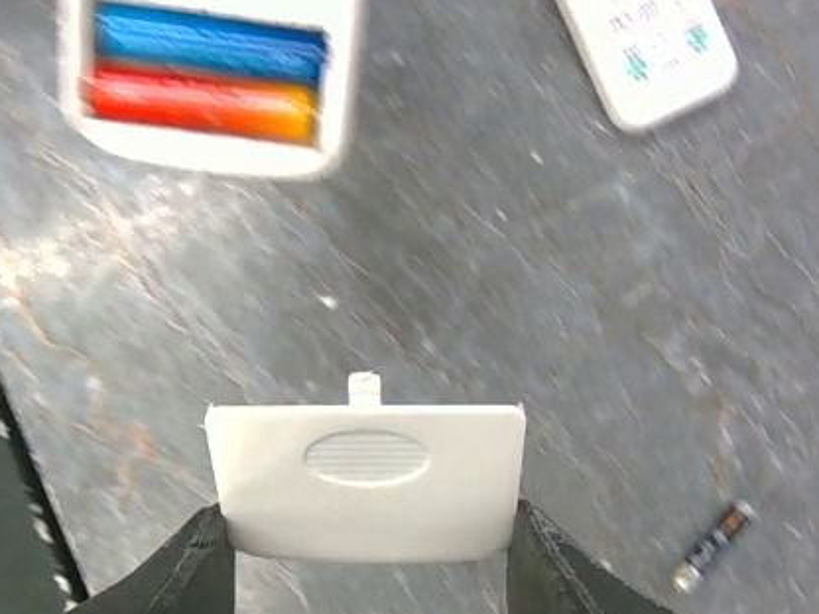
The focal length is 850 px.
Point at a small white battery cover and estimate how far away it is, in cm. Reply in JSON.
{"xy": [365, 481], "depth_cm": 13.4}
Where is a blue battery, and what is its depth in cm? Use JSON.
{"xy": [180, 40], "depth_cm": 15.6}
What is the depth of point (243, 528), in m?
0.140
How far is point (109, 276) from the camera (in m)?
0.317
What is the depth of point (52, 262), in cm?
31.6
